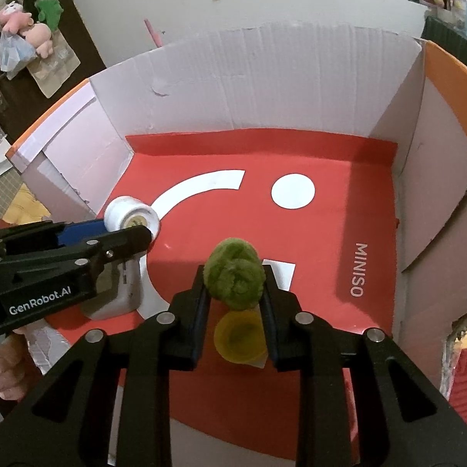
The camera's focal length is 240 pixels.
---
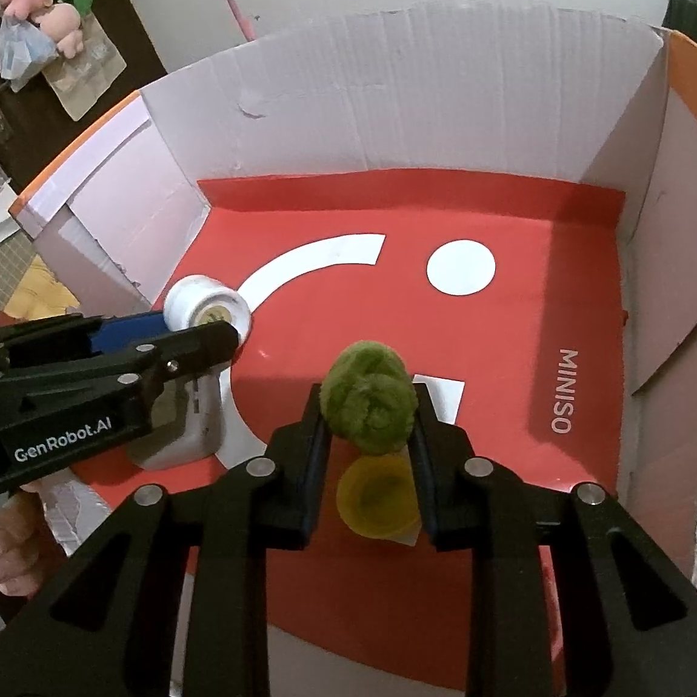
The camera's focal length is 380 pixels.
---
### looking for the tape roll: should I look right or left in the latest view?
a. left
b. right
a

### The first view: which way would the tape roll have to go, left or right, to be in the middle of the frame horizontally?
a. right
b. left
a

